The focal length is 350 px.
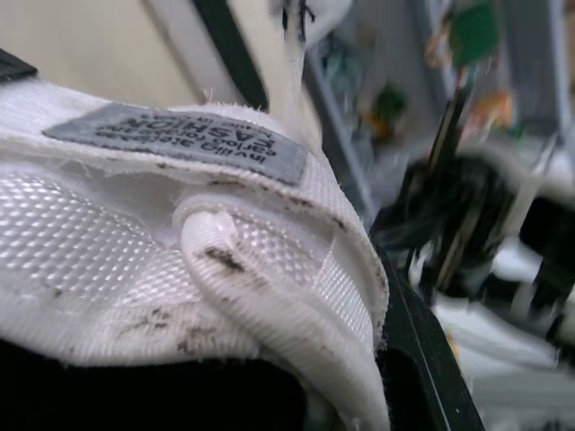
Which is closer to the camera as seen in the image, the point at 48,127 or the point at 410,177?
the point at 48,127

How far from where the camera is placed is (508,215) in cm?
17.0

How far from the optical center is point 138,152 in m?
0.053

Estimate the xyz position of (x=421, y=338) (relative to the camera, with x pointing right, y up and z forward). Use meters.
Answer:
(0.024, -0.022, 0.063)

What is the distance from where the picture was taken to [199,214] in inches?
2.02

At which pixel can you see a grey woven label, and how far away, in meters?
(181,135), 0.058 meters

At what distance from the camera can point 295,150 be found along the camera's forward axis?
65 mm

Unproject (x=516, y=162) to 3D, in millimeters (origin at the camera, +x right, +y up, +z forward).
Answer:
(109, 25, 169)

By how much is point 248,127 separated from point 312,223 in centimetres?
2.3

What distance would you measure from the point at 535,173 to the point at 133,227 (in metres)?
0.181

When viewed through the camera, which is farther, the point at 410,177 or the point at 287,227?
the point at 410,177

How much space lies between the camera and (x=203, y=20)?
0.213m

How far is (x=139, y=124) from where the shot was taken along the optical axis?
0.060 meters

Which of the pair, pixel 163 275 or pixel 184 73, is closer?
pixel 163 275

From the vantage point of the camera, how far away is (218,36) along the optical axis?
0.228 meters

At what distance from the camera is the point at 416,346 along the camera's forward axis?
6.1cm

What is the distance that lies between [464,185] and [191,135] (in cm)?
14.1
